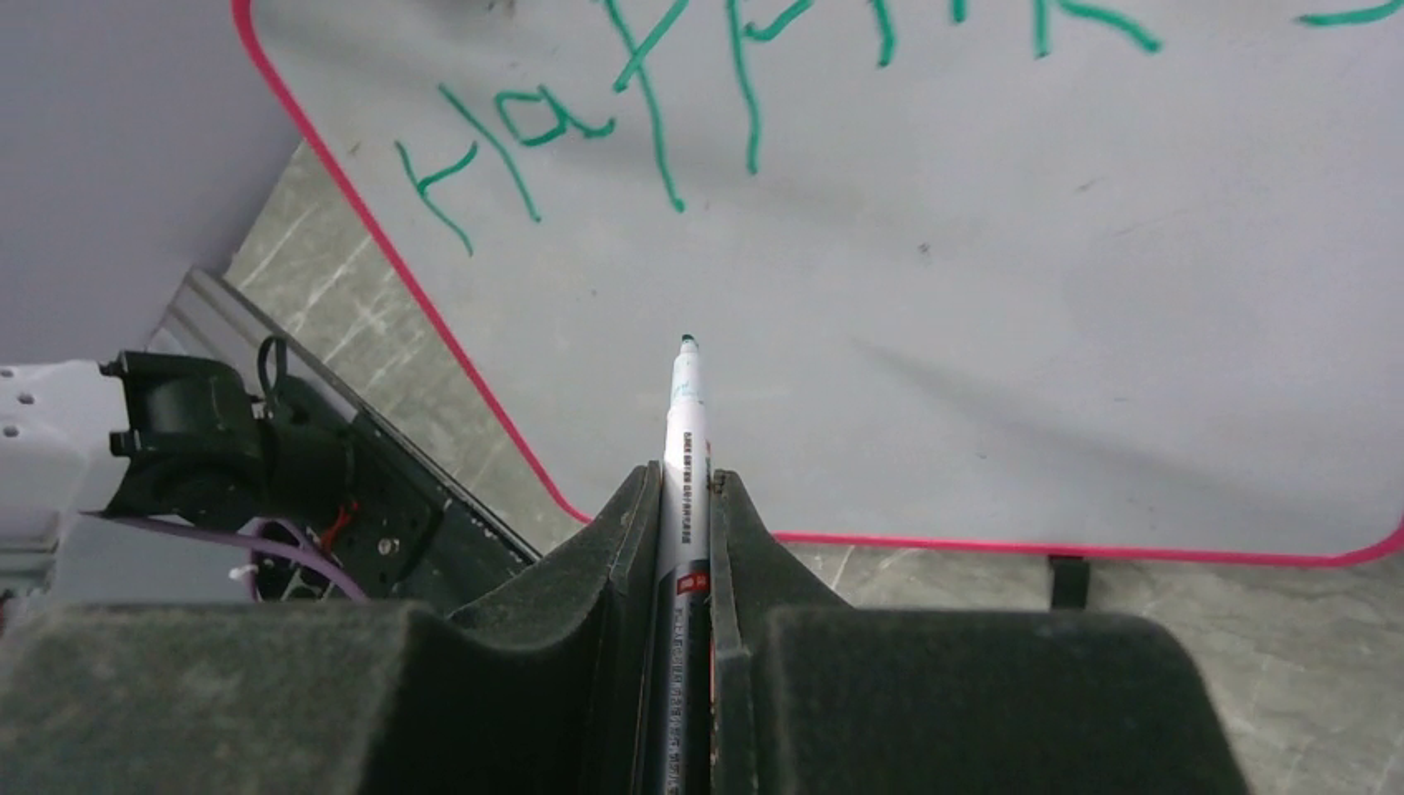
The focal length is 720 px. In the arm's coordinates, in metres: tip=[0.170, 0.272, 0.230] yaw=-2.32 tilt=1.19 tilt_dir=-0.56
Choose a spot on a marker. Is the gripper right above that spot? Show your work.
Marker: pixel (679, 683)
Spot straight below the gripper: (898, 545)
Gap right in the image: about 0.020 m (as if seen from straight overhead; perspective puts the point's pixel left of the landing spot)
Gap up in the image: about -0.033 m
Image right, in the arm's axes = (cos(yaw), sin(yaw)) = (cos(-2.32), sin(-2.32)) = (-0.681, -0.732)
Image up, in the arm's axes = (-sin(yaw), cos(yaw)) = (0.732, -0.681)
Move = gap right * image right + gap up * image up = 0.020 * (-0.681, -0.732) + (-0.033) * (0.732, -0.681) = (-0.038, 0.008) m
Target = tip + move = (0.170, 0.272) + (-0.038, 0.008) = (0.132, 0.280) m
Length of the move = sqrt((-0.038)^2 + 0.008^2) = 0.039 m
Lined up (within 0.02 m)? 0.039 >= 0.02, so no
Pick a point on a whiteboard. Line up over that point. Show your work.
Whiteboard: pixel (1007, 227)
Spot straight below the gripper: (898, 545)
Gap right in the image: about 0.065 m
Gap up in the image: about 0.083 m
Image right, in the arm's axes = (cos(yaw), sin(yaw)) = (cos(-2.32), sin(-2.32)) = (-0.681, -0.732)
Image up, in the arm's axes = (-sin(yaw), cos(yaw)) = (0.732, -0.681)
Move = gap right * image right + gap up * image up = 0.065 * (-0.681, -0.732) + 0.083 * (0.732, -0.681) = (0.016, -0.104) m
Target = tip + move = (0.170, 0.272) + (0.016, -0.104) = (0.186, 0.168) m
Length of the move = sqrt(0.016^2 + (-0.104)^2) = 0.105 m
Lined up before moving (within 0.02 m)? 0.105 >= 0.02, so no
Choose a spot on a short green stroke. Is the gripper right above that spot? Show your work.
Short green stroke: pixel (636, 73)
Spot straight below the gripper: (898, 545)
Gap right in the image: about -0.028 m
Gap up in the image: about 0.126 m
Image right, in the arm's axes = (cos(yaw), sin(yaw)) = (cos(-2.32), sin(-2.32)) = (-0.681, -0.732)
Image up, in the arm's axes = (-sin(yaw), cos(yaw)) = (0.732, -0.681)
Move = gap right * image right + gap up * image up = -0.028 * (-0.681, -0.732) + 0.126 * (0.732, -0.681) = (0.111, -0.065) m
Target = tip + move = (0.170, 0.272) + (0.111, -0.065) = (0.281, 0.207) m
Length of the move = sqrt(0.111^2 + (-0.065)^2) = 0.129 m
Lined up (within 0.02 m)? 0.129 >= 0.02, so no
